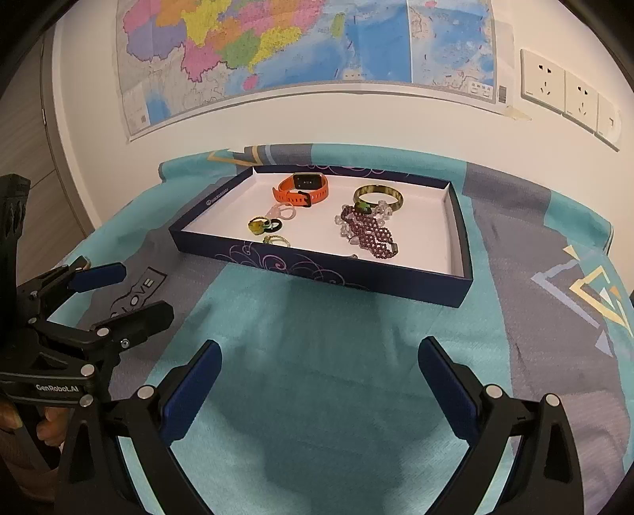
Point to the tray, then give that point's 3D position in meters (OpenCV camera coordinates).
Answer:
[317, 269], at (-0.001, -0.003, 0.191)

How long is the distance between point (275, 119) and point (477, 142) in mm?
345

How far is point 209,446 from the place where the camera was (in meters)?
0.11

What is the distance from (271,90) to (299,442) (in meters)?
0.48

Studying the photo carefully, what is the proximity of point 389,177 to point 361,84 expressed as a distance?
0.17 meters

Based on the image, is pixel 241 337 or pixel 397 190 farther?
pixel 397 190

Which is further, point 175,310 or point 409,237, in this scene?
point 409,237

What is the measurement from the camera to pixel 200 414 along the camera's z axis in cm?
12.3

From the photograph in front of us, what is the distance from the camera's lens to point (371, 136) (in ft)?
1.12

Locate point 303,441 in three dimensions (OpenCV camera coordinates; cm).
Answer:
(-0.9, 9.3, 11.2)

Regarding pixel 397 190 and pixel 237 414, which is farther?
pixel 397 190

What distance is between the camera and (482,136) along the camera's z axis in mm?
267

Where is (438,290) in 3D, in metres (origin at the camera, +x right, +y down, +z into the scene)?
(0.088, 0.013, 0.162)

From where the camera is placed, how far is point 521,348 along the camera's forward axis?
0.425 feet

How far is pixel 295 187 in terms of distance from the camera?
33.1 cm

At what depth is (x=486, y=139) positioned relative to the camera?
0.876 feet

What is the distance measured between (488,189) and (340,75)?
0.967 ft

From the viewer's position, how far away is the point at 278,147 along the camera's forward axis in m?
0.39
